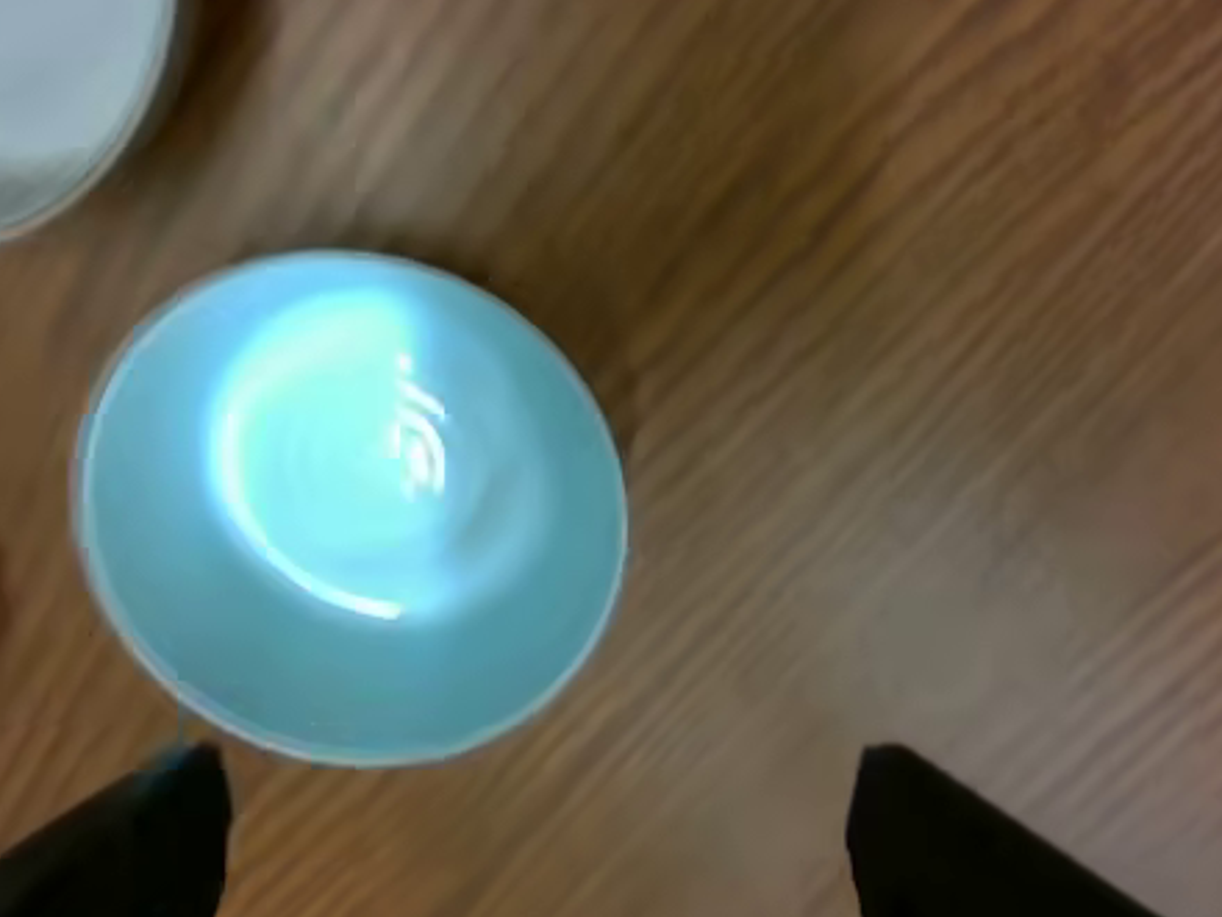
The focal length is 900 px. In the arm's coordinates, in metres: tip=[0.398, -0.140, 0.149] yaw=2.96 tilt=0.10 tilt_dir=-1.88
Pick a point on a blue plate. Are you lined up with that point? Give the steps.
Blue plate: pixel (351, 484)
Going straight down, the gripper lands at: (521, 416)
Gap right in the picture ≈ -0.047 m
Gap up in the picture ≈ -0.021 m
Picture right, in the arm's axes = (cos(yaw), sin(yaw)) = (cos(2.96), sin(2.96)) = (-0.984, 0.181)
Picture up, in the arm's axes = (-sin(yaw), cos(yaw)) = (-0.181, -0.984)
Move = gap right · picture right + gap up · picture up = -0.047 · (-0.984, 0.181) + (-0.021) · (-0.181, -0.984) = (0.050, 0.012) m
New position = tip + move = (0.398, -0.140) + (0.050, 0.012) = (0.448, -0.128) m
Distance to move = √(0.050² + 0.012²) = 0.051 m
Lined up (within 0.02 m)? 0.051 ≥ 0.02, so no
